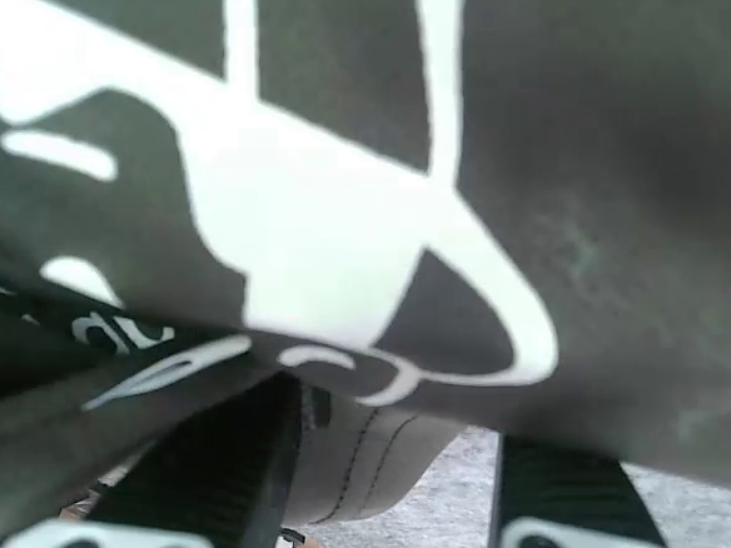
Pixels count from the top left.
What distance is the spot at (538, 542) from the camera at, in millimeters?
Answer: 76
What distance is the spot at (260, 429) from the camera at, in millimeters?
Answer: 103
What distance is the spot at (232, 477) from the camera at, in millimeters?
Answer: 90
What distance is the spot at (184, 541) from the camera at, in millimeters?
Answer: 74
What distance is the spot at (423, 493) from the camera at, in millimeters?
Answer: 187
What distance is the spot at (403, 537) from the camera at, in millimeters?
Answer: 226
